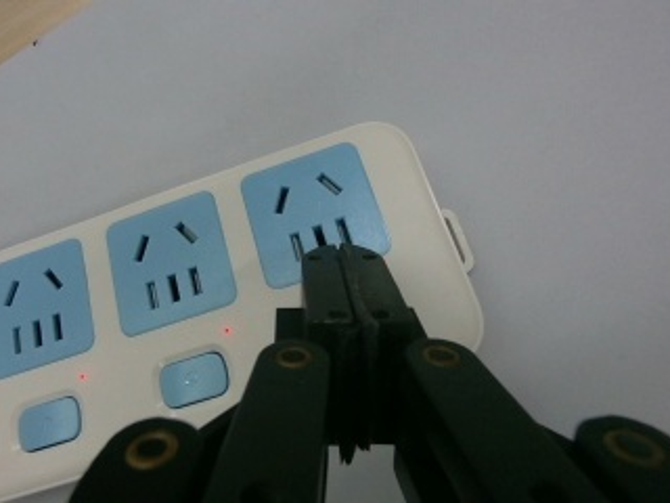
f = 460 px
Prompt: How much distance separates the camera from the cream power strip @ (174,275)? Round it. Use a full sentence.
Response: In this image, the depth of the cream power strip @ (174,275) is roughly 5 inches.

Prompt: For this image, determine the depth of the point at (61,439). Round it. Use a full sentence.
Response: The point at (61,439) has a depth from the camera of 4 inches.

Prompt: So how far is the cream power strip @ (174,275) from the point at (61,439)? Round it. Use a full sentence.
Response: distance from the cream power strip @ (174,275) to the point at (61,439) is roughly 2 inches

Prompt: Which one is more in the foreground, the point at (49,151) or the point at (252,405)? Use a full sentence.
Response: Looking at the point at (49,151) and the point at (252,405), the camera sits closer to the point at (252,405).

